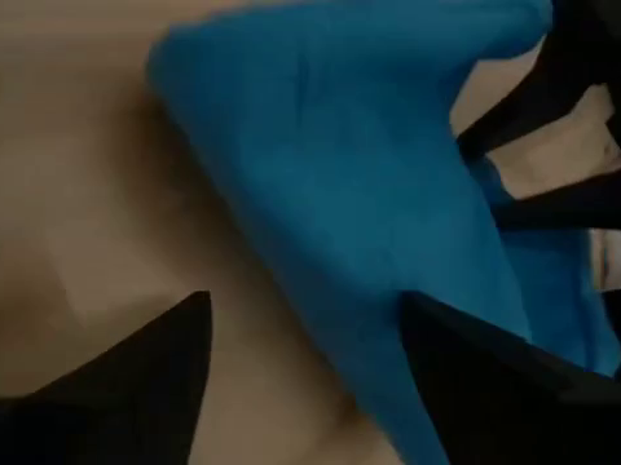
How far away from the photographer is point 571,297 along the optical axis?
20.1 centimetres

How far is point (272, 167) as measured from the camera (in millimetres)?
108

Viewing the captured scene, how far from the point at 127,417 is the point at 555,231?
0.200 meters

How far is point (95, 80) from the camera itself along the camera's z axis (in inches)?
4.44

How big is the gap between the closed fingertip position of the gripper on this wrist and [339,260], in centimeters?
1.5

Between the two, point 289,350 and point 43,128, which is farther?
point 289,350

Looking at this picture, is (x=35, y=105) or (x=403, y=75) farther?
(x=403, y=75)

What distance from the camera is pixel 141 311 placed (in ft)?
0.370

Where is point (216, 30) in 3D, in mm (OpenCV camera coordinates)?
(-22, -48, 97)

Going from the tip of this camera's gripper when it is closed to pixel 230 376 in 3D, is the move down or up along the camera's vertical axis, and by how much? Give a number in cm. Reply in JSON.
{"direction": "down", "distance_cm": 2.5}

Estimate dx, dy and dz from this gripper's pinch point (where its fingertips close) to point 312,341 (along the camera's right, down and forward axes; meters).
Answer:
(-0.001, 0.019, 0.042)

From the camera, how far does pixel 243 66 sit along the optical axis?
0.100 metres

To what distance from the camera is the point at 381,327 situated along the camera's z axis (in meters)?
0.119

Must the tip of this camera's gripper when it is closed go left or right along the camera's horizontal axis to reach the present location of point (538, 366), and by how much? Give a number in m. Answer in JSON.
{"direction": "right", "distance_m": 0.035}

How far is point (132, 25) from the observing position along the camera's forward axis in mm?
122

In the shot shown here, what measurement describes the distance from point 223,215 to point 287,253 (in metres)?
0.033

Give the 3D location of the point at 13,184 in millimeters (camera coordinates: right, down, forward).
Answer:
(-73, -12, 96)

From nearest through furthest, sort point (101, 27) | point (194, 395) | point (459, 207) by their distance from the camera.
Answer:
point (194, 395) < point (101, 27) < point (459, 207)

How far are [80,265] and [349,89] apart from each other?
8.9 cm

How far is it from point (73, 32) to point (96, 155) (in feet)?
0.115

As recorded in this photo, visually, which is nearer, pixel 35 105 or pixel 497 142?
pixel 35 105

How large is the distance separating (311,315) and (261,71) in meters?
0.068

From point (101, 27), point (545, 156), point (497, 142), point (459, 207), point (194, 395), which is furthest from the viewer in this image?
point (545, 156)

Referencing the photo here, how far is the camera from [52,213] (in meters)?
0.101

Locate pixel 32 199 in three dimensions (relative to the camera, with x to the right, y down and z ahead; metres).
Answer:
(-0.069, -0.008, 0.098)

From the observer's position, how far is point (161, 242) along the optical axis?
4.69 inches

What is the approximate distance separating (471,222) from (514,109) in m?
0.073
